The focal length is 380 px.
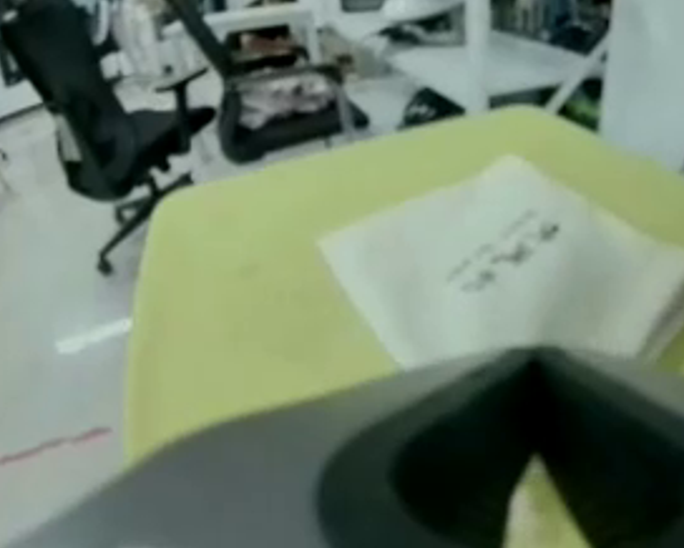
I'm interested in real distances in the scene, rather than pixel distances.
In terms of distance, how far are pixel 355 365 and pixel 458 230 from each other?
16.0cm

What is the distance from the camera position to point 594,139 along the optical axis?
1.450ft

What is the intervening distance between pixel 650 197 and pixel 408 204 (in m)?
0.281

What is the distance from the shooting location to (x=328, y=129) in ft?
4.235

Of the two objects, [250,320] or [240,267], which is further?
[240,267]

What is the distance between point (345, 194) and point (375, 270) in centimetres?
15.4

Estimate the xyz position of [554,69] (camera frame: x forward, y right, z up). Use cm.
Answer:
(90.0, 60.2, 61.5)

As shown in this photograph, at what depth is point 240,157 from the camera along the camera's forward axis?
4.139 ft

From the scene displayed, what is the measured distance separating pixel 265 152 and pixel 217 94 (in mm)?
2178

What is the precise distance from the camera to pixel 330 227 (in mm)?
424

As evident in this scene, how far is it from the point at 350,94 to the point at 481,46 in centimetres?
175.2

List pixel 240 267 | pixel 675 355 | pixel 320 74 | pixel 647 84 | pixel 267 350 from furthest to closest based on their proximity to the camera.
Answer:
1. pixel 320 74
2. pixel 647 84
3. pixel 240 267
4. pixel 267 350
5. pixel 675 355

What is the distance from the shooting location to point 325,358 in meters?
0.305

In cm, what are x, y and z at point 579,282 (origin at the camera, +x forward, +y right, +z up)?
(24.8, 17.0, -1.5)

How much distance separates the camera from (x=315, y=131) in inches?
50.65

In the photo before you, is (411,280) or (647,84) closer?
(411,280)

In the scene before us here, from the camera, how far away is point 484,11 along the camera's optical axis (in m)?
0.663

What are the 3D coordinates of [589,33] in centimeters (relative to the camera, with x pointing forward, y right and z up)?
(107.8, 92.7, 96.0)

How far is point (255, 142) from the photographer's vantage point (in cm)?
126.0

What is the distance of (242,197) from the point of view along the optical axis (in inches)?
20.03

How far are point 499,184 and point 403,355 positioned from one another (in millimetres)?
222

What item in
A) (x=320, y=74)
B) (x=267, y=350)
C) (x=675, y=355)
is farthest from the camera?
(x=320, y=74)

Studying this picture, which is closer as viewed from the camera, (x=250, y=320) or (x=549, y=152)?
(x=250, y=320)
